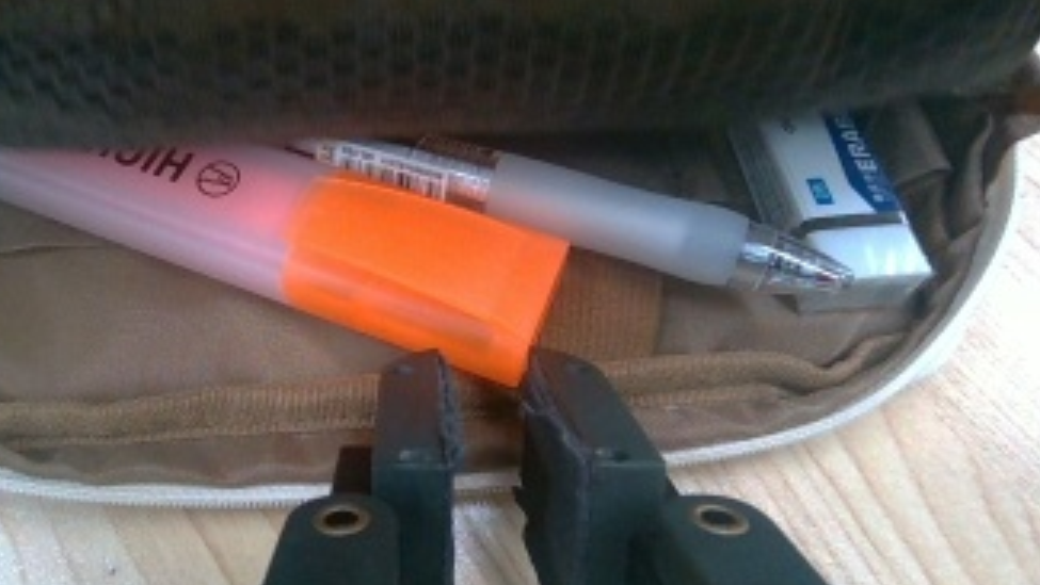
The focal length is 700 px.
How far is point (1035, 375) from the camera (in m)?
0.124
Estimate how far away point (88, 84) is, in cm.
10.4
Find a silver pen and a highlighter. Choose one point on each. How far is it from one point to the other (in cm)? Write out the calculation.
Silver pen: at (676, 234), depth: about 9.7 cm
Highlighter: at (388, 263), depth: about 9.7 cm
Gap across the image: about 4.1 cm
Depth gap = 9.7 - 9.7 = 0.0 cm
Total distance = sqrt(gap across the image^2 + depth gap^2) = sqrt(4.1^2 + 0.0^2) = 4.1 cm
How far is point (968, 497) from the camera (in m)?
0.115
